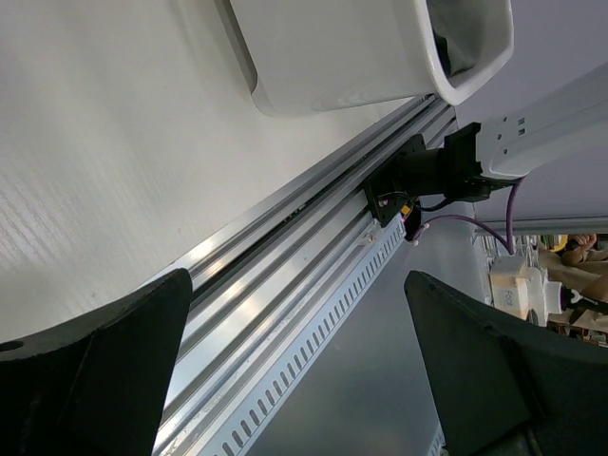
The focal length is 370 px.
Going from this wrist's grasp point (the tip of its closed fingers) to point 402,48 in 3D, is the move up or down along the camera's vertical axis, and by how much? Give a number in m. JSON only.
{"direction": "up", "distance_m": 0.125}

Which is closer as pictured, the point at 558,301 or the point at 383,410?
the point at 383,410

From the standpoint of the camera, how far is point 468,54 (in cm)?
30.8

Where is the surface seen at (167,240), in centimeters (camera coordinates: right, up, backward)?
(-9.7, -0.7, -26.2)

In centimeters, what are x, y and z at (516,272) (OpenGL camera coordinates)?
(50.9, -9.8, -88.6)

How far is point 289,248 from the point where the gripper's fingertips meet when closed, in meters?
0.21

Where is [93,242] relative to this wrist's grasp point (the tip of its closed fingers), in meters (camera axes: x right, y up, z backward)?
(-0.127, 0.012, -0.075)

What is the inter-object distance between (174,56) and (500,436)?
29.3cm

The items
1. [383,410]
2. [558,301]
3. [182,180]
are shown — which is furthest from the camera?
[558,301]

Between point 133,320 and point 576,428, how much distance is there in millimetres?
98

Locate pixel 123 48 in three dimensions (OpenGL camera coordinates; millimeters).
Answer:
(-120, 121, -242)

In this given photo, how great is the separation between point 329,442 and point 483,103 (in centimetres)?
66.1

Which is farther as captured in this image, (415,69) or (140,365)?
(415,69)

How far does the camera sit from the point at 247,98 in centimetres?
32.4

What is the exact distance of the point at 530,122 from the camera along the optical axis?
0.35 m

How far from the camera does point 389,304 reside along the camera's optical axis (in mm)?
506

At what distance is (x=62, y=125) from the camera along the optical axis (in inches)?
8.39

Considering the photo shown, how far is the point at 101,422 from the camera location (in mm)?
82

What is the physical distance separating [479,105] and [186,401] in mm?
728

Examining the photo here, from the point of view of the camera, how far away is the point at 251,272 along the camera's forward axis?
0.32 m

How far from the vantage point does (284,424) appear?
343 millimetres

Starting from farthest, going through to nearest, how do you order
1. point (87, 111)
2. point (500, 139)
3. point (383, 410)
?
point (383, 410)
point (500, 139)
point (87, 111)

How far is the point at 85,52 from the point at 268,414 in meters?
0.31

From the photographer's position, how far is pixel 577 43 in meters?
0.60

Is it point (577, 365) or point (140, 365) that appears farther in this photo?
point (140, 365)

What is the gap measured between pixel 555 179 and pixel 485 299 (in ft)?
1.05

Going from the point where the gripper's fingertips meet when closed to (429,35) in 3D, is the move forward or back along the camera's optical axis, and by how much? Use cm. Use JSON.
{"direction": "forward", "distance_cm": 5.4}
